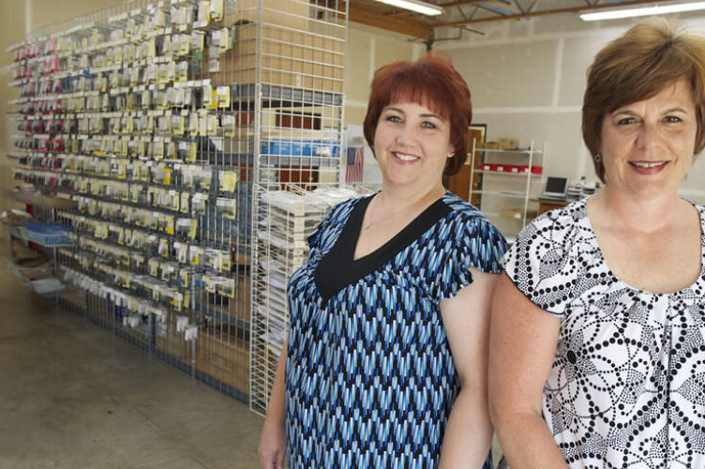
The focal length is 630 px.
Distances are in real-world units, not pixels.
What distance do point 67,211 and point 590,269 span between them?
17.7 feet

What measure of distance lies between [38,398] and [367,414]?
132 inches

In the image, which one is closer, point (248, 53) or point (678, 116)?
point (678, 116)

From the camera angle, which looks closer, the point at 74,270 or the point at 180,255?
the point at 180,255

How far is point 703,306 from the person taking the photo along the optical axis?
1012 mm

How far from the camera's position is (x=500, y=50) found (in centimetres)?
1240

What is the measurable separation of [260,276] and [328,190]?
0.63 meters

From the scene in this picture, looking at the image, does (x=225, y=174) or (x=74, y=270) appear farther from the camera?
(x=74, y=270)

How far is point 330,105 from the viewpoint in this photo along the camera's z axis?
393 centimetres

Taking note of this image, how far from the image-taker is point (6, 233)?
32.1 ft

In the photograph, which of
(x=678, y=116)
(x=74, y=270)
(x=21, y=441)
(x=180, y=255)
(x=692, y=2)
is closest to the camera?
(x=678, y=116)

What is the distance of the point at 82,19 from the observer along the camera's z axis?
619 cm

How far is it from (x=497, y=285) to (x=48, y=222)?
18.7 ft

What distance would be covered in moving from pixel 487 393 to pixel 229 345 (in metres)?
3.10

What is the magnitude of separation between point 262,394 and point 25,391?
1.54 m

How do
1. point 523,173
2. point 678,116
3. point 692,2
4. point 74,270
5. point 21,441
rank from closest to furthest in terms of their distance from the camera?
point 678,116 → point 21,441 → point 74,270 → point 692,2 → point 523,173

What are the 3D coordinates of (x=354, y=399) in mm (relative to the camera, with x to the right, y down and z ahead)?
(4, 324, 1209)

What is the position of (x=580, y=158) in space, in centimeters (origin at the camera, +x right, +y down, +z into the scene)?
(395, -129, 1098)

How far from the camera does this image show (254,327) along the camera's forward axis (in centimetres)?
365

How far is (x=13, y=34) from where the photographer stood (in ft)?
29.2

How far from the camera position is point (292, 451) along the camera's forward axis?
4.51 ft

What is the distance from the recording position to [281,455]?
157cm

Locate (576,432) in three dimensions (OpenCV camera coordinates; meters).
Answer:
(0.38, 0.34, 1.04)
